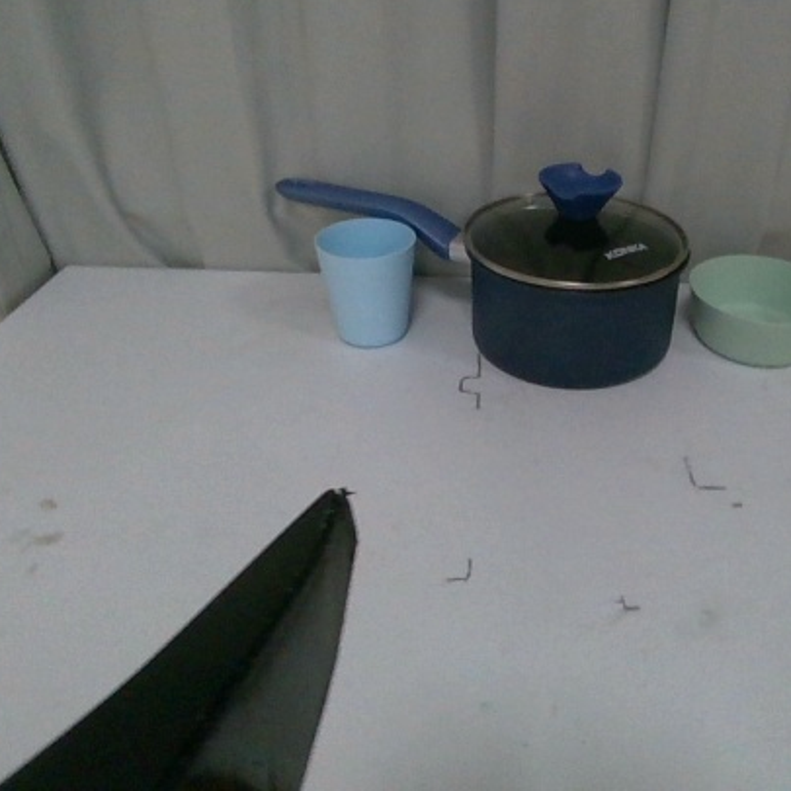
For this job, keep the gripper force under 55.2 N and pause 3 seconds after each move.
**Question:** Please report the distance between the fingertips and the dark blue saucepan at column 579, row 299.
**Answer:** 0.430 m

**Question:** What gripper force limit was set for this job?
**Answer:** The gripper force must stay under 55.2 N.

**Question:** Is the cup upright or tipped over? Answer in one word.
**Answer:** Upright

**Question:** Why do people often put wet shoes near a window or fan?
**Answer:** Moving air helps the water evaporate, so the shoes dry faster.

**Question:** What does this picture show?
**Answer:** A light blue cup, a dark blue lidded saucepan and a pale green bowl sit on a white table in front of a grey curtain, with a dark gripper finger in the foreground.

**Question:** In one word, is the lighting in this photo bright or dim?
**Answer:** Dim

